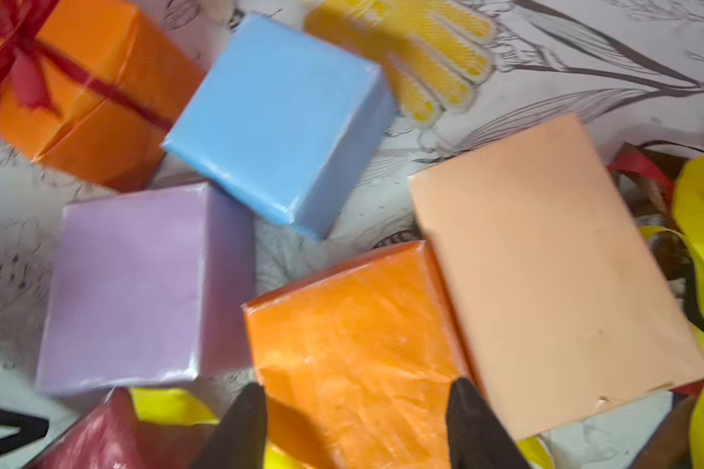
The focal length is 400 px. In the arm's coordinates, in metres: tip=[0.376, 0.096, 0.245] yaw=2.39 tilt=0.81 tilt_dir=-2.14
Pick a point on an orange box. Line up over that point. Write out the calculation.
Orange box: at (359, 362)
Spot straight below the gripper: (405, 354)
Error right in the image ≈ -0.028 m
Error up in the image ≈ -0.005 m
Image right, in the arm's axes = (cos(yaw), sin(yaw)) = (cos(2.39), sin(2.39)) = (-0.731, 0.683)
Image up, in the arm's axes = (-sin(yaw), cos(yaw)) = (-0.683, -0.731)
Move = error right × image right + error up × image up = -0.028 × (-0.731, 0.683) + (-0.005) × (-0.683, -0.731) = (0.024, -0.015) m
Target = tip + move = (0.376, 0.096) + (0.024, -0.015) = (0.400, 0.081) m
Distance to move = √(0.024² + (-0.015)²) = 0.028 m
Already lined up (within 0.02 m)? 0.028 ≥ 0.02, so no
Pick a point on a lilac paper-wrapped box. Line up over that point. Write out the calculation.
Lilac paper-wrapped box: at (155, 264)
Spot straight below the gripper: (405, 354)
Error right in the image ≈ -0.181 m
Error up in the image ≈ 0.054 m
Image right, in the arm's axes = (cos(yaw), sin(yaw)) = (cos(2.39), sin(2.39)) = (-0.731, 0.683)
Image up, in the arm's axes = (-sin(yaw), cos(yaw)) = (-0.683, -0.731)
Move = error right × image right + error up × image up = -0.181 × (-0.731, 0.683) + 0.054 × (-0.683, -0.731) = (0.095, -0.163) m
Target = tip + move = (0.376, 0.096) + (0.095, -0.163) = (0.471, -0.067) m
Distance to move = √(0.095² + (-0.163)²) = 0.189 m
Already lined up (within 0.02 m)? 0.189 ≥ 0.02, so no
